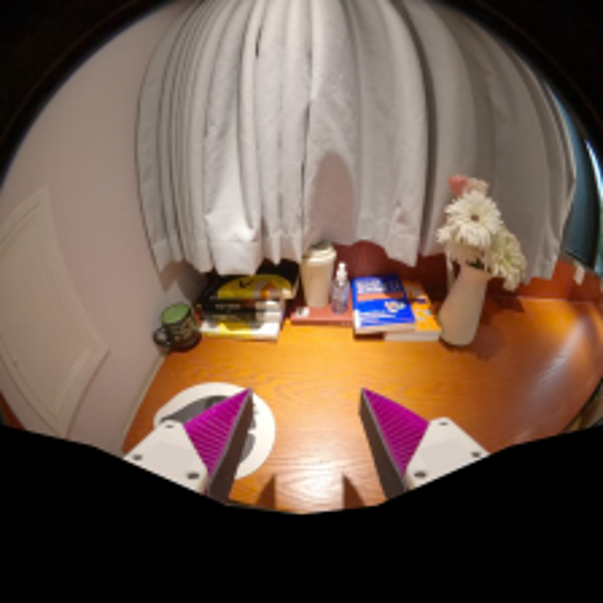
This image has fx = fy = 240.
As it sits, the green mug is 4 inches tall.
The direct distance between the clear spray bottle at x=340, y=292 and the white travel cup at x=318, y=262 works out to 4 inches.
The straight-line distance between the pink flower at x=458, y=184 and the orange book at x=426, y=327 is 13 inches.
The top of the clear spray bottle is 6 inches above the table.
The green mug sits 20 inches from the camera.
